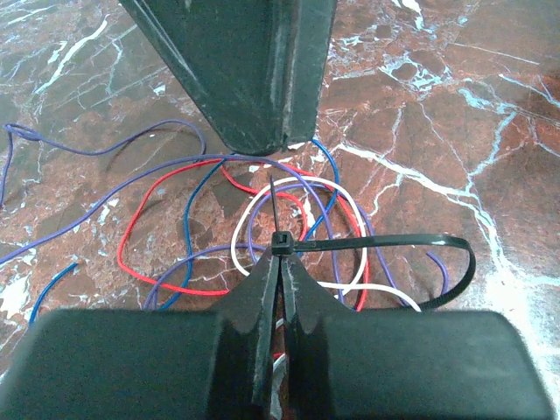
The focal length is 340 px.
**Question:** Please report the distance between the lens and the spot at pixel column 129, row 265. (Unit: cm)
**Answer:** 18.2 centimetres

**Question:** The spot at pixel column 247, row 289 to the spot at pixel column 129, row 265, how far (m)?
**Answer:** 0.112 metres

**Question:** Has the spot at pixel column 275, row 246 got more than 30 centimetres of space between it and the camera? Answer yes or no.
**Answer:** no

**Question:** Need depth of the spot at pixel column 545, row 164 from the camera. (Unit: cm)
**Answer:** 18.3 centimetres

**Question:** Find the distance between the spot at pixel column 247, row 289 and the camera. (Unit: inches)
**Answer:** 3.8 inches

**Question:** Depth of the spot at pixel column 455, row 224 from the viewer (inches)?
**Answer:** 6.7 inches

